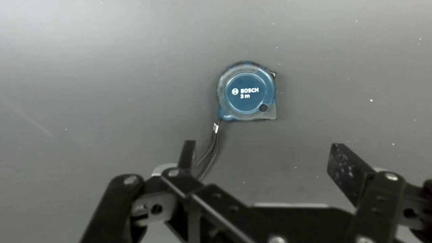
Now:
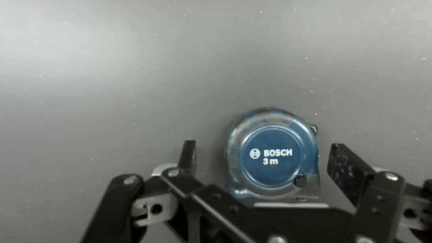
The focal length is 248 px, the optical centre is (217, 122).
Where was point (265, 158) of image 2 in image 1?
[241, 94]
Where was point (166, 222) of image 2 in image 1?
on the gripper
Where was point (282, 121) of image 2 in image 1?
[252, 70]
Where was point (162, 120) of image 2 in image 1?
[174, 72]
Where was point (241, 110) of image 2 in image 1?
[228, 63]
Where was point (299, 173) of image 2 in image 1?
[263, 103]
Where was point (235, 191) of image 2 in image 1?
[224, 116]
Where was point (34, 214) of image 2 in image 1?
[95, 137]
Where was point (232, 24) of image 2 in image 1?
out of view
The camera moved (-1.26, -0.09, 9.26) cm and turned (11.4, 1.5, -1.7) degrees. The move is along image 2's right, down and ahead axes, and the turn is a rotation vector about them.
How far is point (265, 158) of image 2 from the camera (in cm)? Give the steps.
Same point in image 1: (241, 94)
Lens distortion: small
Without the rotation = (241, 94) rotated by (-11.4, -1.5, 1.7) degrees = (234, 144)
Parallax in x = 234 - 265 = -31 px
Pixels from centre = 234 - 217 = 17 px
Depth = (focal length * move right - pixels from centre * move ahead) / parallax = (248 * (-1.26) - 17 * 9.26) / (-31) = (-312.48 - 157.42) / (-31) = -469.9 / (-31) = 15.2 cm
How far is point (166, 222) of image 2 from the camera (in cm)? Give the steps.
Same point in image 1: it moves with the camera, so can't triangulate
Depth by eye: about 11.7 cm
